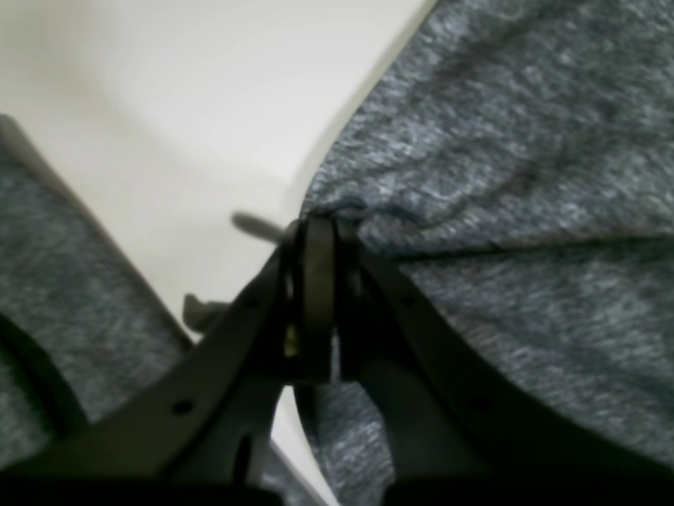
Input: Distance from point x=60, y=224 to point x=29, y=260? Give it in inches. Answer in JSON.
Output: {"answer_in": 0.7}
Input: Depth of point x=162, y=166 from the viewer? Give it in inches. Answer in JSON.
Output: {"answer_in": 5.2}
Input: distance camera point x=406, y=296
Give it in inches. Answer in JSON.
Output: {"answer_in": 3.3}
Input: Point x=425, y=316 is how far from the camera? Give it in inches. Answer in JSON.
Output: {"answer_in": 3.1}
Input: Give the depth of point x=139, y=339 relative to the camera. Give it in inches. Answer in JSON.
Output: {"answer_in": 5.6}
